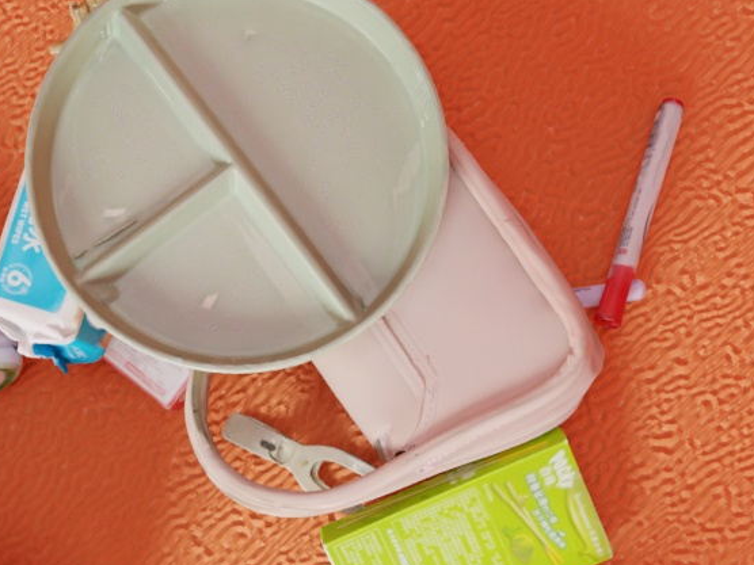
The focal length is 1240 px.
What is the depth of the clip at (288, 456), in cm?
78.0
